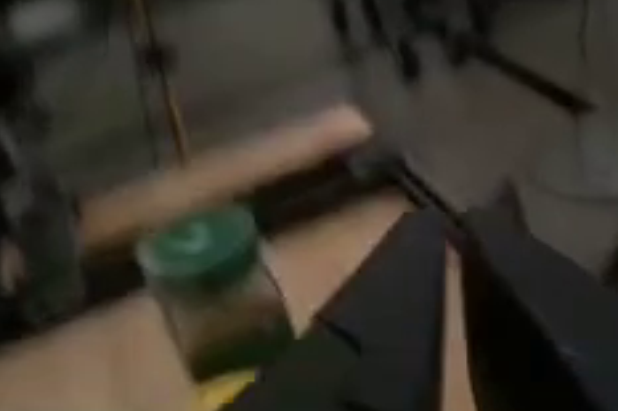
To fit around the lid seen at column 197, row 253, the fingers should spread 4.2 cm.
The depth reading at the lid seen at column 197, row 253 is 31.8 cm.
